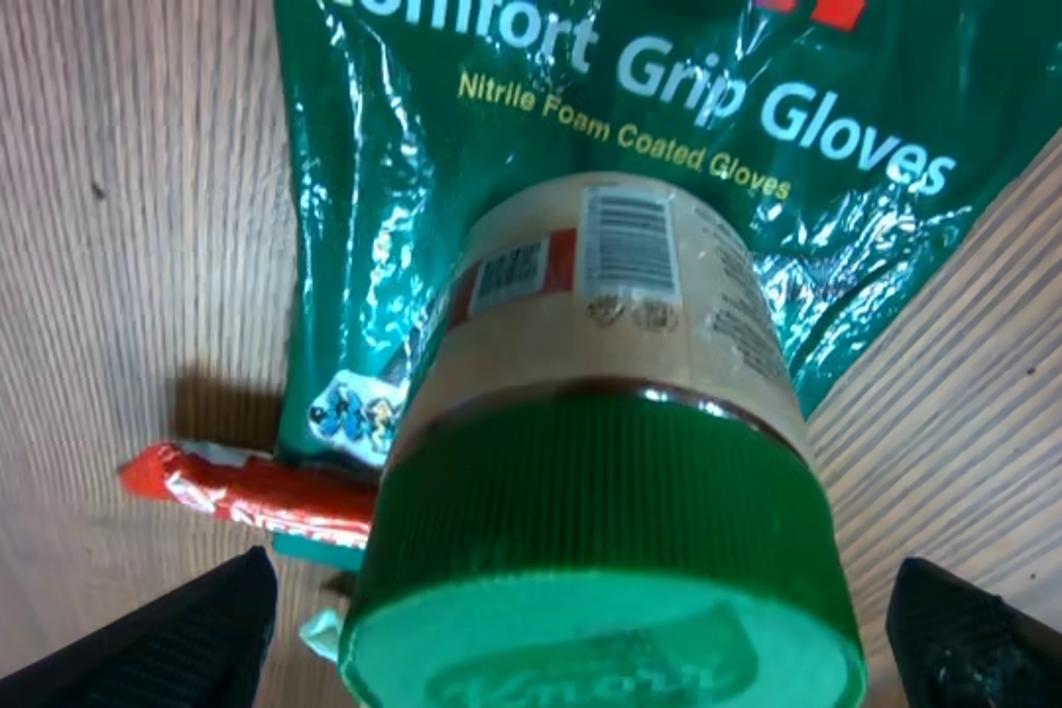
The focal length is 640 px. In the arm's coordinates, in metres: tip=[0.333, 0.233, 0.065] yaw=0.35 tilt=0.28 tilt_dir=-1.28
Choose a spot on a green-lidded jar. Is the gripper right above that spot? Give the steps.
Green-lidded jar: pixel (602, 569)
Spot straight below the gripper: (590, 281)
Offset right in the picture ≈ 0.003 m
Offset up in the picture ≈ 0.031 m (as if seen from straight overhead; perspective puts the point's pixel below the landing spot)
Picture right, in the arm's axes = (cos(yaw), sin(yaw)) = (cos(0.35), sin(0.35)) = (0.939, 0.343)
Picture up, in the arm's axes = (-sin(yaw), cos(yaw)) = (-0.343, 0.939)
Move = offset right × picture right + offset up × picture up = 0.003 × (0.939, 0.343) + 0.031 × (-0.343, 0.939) = (-0.008, 0.030) m
Target = tip + move = (0.333, 0.233) + (-0.008, 0.030) = (0.325, 0.263) m
Length of the move = √((-0.008)² + 0.030²) = 0.031 m
Lined up (within 0.02 m)? 0.031 ≥ 0.02, so no
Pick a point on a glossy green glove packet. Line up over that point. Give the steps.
Glossy green glove packet: pixel (848, 117)
Spot straight below the gripper: (590, 281)
Offset right in the picture ≈ 0.046 m
Offset up in the picture ≈ 0.046 m
Picture right, in the arm's axes = (cos(yaw), sin(yaw)) = (cos(0.35), sin(0.35)) = (0.939, 0.343)
Picture up, in the arm's axes = (-sin(yaw), cos(yaw)) = (-0.343, 0.939)
Move = offset right × picture right + offset up × picture up = 0.046 × (0.939, 0.343) + 0.046 × (-0.343, 0.939) = (0.027, 0.059) m
Target = tip + move = (0.333, 0.233) + (0.027, 0.059) = (0.360, 0.292) m
Length of the move = √(0.027² + 0.059²) = 0.065 m
Already lined up (within 0.02 m)? 0.065 ≥ 0.02, so no
